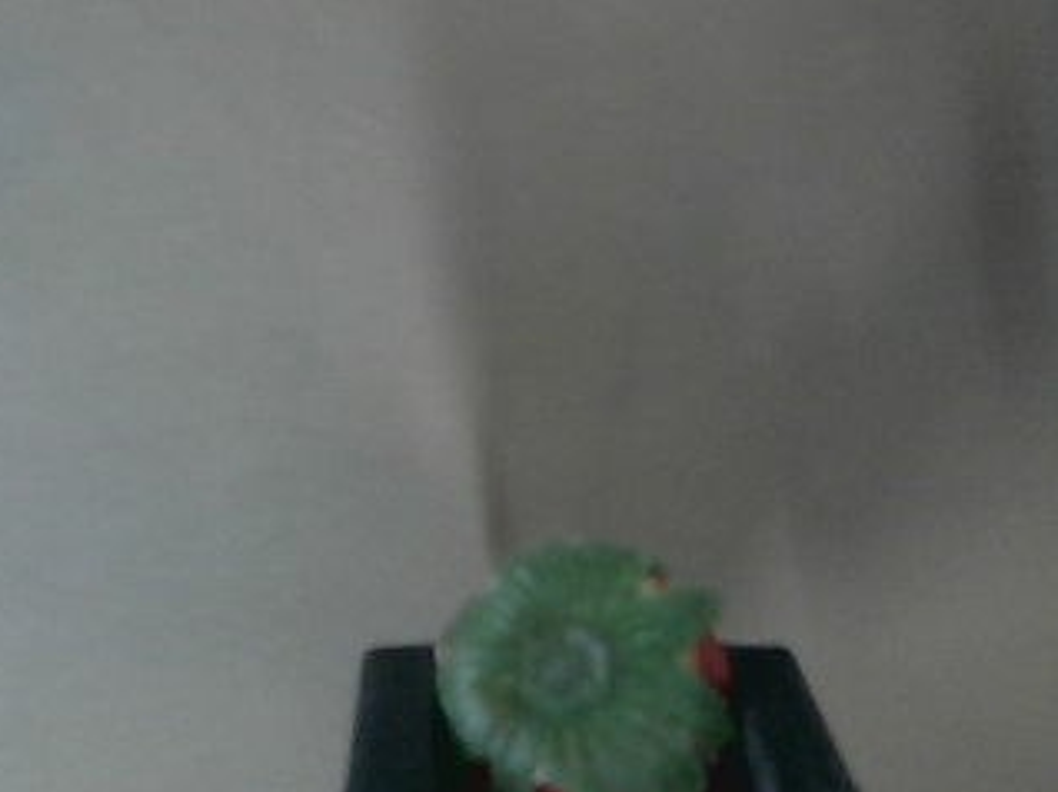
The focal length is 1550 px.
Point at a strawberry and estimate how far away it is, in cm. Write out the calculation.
Position in the image: (583, 673)
Endpoints: (457, 740), (729, 726)
Span in pixels = sqrt((729 - 457)**2 + (740 - 726)**2) = 272 px
Physical span ~ 2.5 cm
Distance from the camera = focal length * physical span / span in pixels = 1550 * 2.5 / 272 = 14.2 cm
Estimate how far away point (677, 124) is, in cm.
16.4
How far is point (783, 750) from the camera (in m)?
0.134
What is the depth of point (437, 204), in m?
0.165
